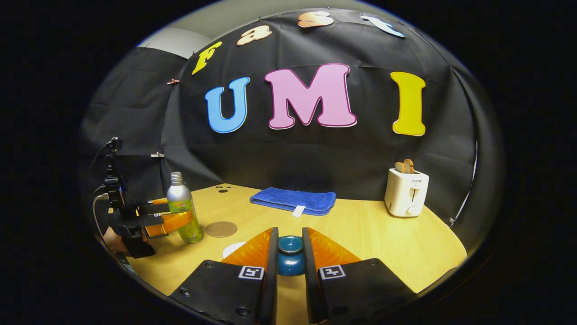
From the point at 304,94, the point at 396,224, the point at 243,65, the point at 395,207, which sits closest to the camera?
the point at 396,224

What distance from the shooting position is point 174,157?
906 mm

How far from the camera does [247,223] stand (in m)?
0.44

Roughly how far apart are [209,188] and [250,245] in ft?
2.95

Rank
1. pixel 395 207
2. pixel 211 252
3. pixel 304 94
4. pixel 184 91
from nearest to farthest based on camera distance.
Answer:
pixel 211 252 → pixel 395 207 → pixel 304 94 → pixel 184 91

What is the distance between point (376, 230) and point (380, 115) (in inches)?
18.30

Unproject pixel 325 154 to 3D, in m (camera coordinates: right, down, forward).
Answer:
(0.152, -0.058, 0.603)

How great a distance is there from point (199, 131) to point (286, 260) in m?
1.08

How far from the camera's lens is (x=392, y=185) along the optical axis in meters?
0.44

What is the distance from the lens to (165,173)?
890 mm

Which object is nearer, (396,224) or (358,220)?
(396,224)

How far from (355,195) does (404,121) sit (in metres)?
0.43

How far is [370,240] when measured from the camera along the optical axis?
0.942 ft

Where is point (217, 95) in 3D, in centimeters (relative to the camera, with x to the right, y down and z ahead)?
(-46.4, -51.0, 73.3)

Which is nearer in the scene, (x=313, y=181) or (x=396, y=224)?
(x=396, y=224)

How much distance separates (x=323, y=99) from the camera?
1.735 feet

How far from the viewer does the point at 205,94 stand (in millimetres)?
775

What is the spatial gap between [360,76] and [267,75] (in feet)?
1.46

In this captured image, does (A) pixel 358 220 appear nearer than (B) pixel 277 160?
Yes

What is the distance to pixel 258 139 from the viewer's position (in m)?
0.71

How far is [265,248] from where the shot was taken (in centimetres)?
9.7

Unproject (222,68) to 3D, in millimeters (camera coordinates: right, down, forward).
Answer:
(-457, -759, 684)

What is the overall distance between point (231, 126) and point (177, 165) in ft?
2.15
